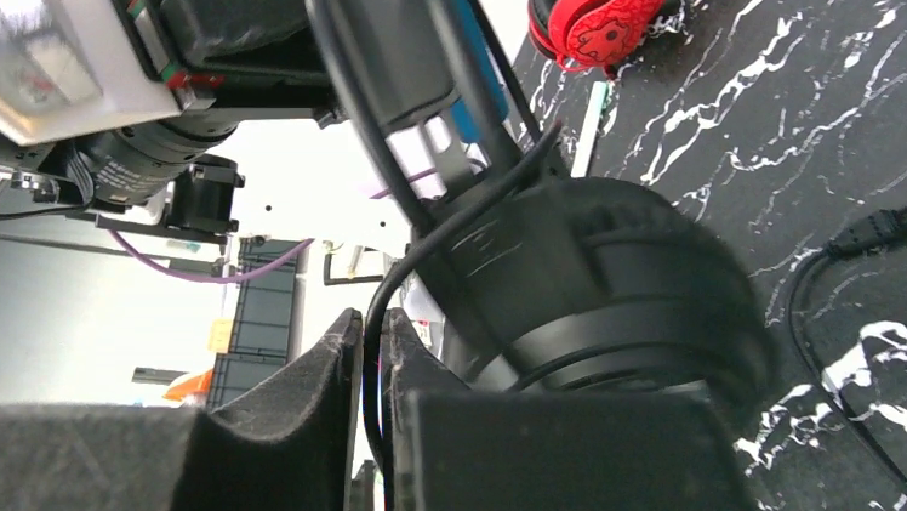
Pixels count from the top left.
fingertip plane to the headphones @ column 594, row 9: 0.34 m
the ear cup @ column 545, row 0 distance from fingertips: 0.44 m
the headphones @ column 594, row 9 side relative to gripper (left/right): Right
